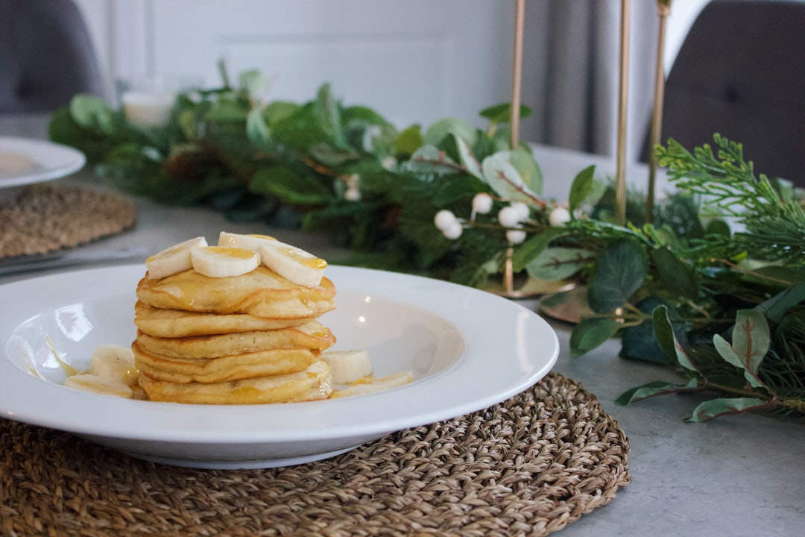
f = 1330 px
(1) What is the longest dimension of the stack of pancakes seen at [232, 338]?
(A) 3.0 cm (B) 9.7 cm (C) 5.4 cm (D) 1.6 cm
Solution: B
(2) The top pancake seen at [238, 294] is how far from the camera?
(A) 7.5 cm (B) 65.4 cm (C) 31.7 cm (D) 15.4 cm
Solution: B
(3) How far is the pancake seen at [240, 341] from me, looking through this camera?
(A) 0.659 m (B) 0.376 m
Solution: A
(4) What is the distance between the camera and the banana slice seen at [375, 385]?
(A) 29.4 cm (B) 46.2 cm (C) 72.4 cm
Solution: C
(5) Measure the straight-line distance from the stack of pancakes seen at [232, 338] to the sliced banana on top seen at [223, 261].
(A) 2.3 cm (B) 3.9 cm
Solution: B
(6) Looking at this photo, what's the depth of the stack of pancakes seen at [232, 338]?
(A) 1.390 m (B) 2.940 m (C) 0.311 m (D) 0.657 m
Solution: D
